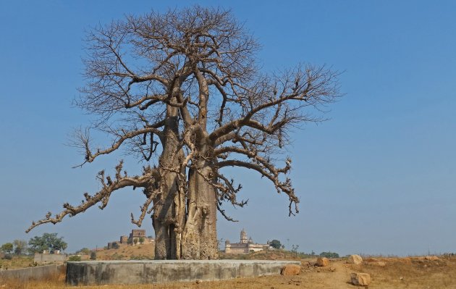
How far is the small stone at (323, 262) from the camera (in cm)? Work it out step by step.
Edges: (315, 262), (329, 262)
Physical span ~ 36.2 cm
Span in pixels = 329 - 315 = 14 px
Focal length ~ 520 px
Depth = focal length * physical span / span in pixels = 520 * 36.2 / 14 = 1344.6 cm
